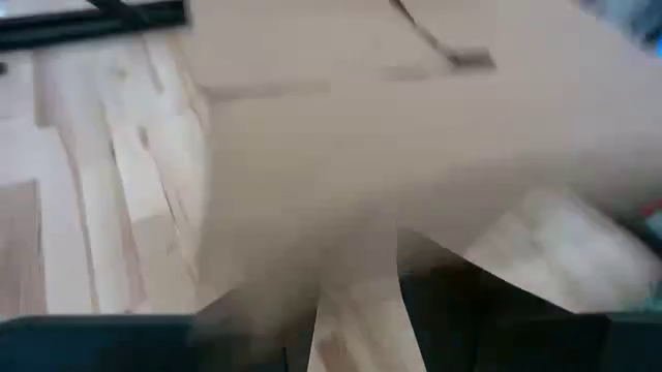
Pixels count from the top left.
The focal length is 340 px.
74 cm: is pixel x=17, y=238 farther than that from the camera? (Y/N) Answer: N
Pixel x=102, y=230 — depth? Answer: ~38.2 cm
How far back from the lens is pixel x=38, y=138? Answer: ~44.8 cm
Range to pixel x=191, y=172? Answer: ~44.5 cm
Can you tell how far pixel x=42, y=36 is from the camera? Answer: ~56.5 cm
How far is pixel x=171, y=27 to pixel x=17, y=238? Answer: ~45.1 cm
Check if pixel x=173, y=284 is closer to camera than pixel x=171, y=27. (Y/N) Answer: Y
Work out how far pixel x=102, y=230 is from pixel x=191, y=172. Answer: ~12.2 cm
